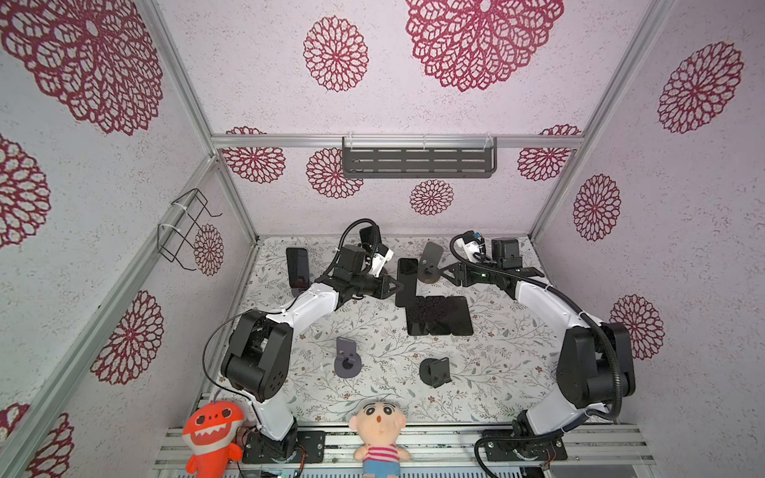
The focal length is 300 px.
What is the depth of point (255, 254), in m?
1.211
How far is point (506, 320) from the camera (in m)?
0.996
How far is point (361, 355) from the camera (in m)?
0.917
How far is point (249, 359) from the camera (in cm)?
48.9
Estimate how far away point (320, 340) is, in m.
0.950
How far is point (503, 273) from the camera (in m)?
0.646
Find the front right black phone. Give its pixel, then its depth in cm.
(460, 322), 98.1 cm
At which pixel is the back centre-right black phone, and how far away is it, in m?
(460, 322), 0.982 m
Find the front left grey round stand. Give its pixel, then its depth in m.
(348, 362), 0.847 m
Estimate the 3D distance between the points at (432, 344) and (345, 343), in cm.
29.0
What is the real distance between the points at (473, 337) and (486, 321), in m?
0.078
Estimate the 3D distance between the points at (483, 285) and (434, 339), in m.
0.282
